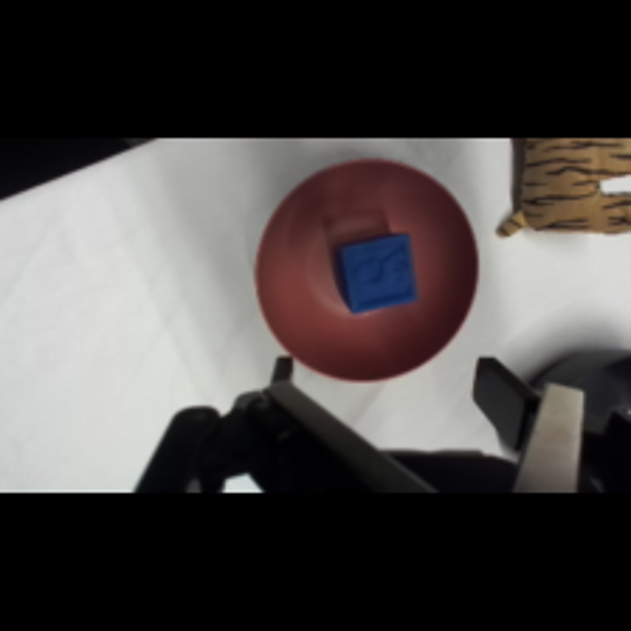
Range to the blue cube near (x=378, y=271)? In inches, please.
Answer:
It's roughly 10.8 in from the lens.
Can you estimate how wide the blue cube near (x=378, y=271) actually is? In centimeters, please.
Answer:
Approximately 5.9 cm.
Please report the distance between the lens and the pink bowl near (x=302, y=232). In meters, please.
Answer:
Estimated at 0.305 m.
